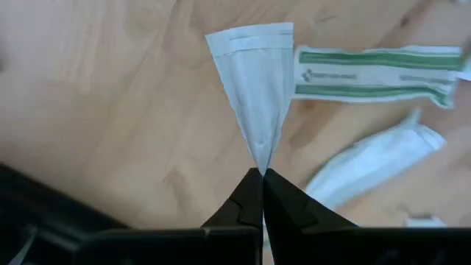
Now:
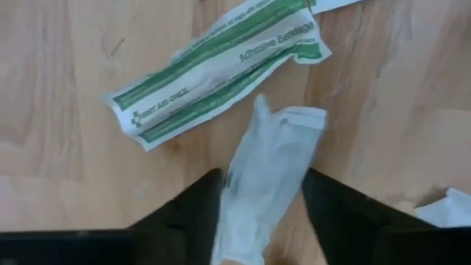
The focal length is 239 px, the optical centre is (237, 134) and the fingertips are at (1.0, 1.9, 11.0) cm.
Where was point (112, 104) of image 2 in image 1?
[296, 54]
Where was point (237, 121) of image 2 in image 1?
[366, 112]
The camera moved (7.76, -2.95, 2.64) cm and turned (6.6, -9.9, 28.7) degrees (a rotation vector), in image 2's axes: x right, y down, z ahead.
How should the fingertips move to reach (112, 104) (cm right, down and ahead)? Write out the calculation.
Same point in image 1: (296, 54)
Lens distortion: small
Without the rotation = (296, 54) rotated by (-6.6, 9.9, -28.7) degrees = (297, 51)
Shift in x = 297 - 112 = 185 px
Pixels from centre = 297 - 237 = 60 px
Depth = (focal length × move right - pixels from centre × move ahead) / shift = (239 × 7.76 - 60 × 2.64) / 185 = (1854.64 - 158.4) / 185 = 1696.24 / 185 = 9.2 cm
Right of the camera = (x - centre x) × depth / focal length = (112 - 237) × 9.2 / 239 = -4.8 cm
Down from the camera = (y - centre y) × depth / focal length = (104 - 134) × 9.2 / 239 = -1.2 cm
From the fingertips = (right, down, depth) - fingertips = (-4.8, -1.2, 9.2) - (1.0, 1.9, 11.0) = (-5.8, -3.1, -1.8) cm
Would closing now pinch that exact spot? no
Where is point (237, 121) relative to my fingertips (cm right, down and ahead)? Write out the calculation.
Same point in image 1: (366, 112)
Lens distortion: small
Without the rotation = (366, 112) rotated by (-6.6, 9.9, -28.7) degrees = (397, 62)
Shift in x = 397 - 237 = 160 px
Pixels from centre = 397 - 237 = 160 px
Depth = (focal length × move right - pixels from centre × move ahead) / shift = (239 × 7.76 - 160 × 2.64) / 160 = (1854.64 - 422.4) / 160 = 1432.24 / 160 = 9.0 cm
Right of the camera = (x - centre x) × depth / focal length = (237 - 237) × 9.0 / 239 = 0.0 cm
Down from the camera = (y - centre y) × depth / focal length = (121 - 134) × 9.0 / 239 = -0.5 cm
From the fingertips = (right, down, depth) - fingertips = (0.0, -0.5, 9.0) - (1.0, 1.9, 11.0) = (-1.0, -2.4, -2.0) cm
Would closing now pinch that exact spot? no
